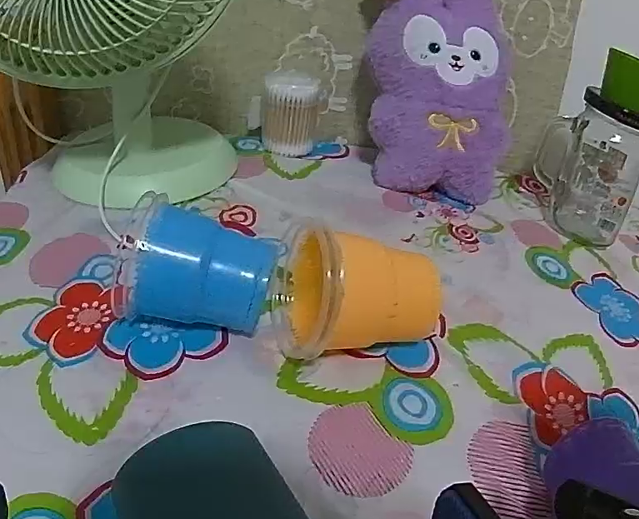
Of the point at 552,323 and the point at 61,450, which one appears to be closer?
the point at 61,450

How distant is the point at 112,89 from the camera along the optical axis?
15.78 inches

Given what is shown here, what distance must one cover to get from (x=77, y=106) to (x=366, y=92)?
1.038 ft

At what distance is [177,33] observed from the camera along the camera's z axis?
1.049 ft

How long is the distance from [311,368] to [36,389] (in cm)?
15.3

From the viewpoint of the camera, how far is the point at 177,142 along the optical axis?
1.517 feet

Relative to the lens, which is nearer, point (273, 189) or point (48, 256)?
point (48, 256)

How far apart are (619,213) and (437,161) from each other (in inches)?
7.32

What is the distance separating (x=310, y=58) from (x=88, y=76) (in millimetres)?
250

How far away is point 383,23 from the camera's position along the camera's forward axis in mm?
440

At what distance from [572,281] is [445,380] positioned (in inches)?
7.50

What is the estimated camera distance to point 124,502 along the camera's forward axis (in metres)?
0.161

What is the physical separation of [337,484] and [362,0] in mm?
443

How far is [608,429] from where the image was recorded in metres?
0.206

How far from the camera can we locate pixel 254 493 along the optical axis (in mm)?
161

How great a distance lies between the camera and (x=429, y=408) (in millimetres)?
269

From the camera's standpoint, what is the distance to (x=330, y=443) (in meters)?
0.241

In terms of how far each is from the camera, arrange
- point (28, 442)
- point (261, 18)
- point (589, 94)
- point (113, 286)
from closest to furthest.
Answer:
point (28, 442), point (113, 286), point (589, 94), point (261, 18)

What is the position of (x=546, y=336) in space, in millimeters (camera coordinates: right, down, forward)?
(163, 48, 335)

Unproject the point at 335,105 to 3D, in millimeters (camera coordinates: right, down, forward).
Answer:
(21, -165, 535)

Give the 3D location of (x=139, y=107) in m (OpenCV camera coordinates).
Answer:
(-0.150, -0.137, 0.415)

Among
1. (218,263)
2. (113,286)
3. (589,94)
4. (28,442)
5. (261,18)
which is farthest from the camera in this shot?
(261,18)

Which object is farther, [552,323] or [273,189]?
[273,189]
